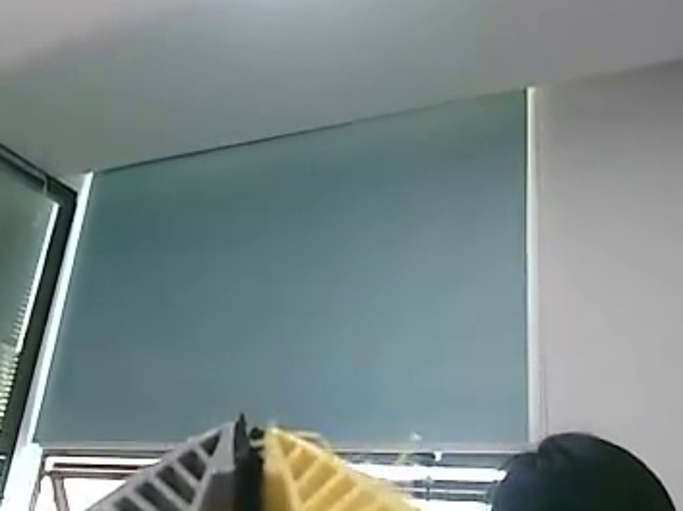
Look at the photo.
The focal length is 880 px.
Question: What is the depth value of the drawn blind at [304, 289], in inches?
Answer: about 118.4 inches

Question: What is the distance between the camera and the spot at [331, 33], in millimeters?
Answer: about 2738 millimeters

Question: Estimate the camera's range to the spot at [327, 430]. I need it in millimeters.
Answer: about 2757 millimeters

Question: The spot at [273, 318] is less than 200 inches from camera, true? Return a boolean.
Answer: true

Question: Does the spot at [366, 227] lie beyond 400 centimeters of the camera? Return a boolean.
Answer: false

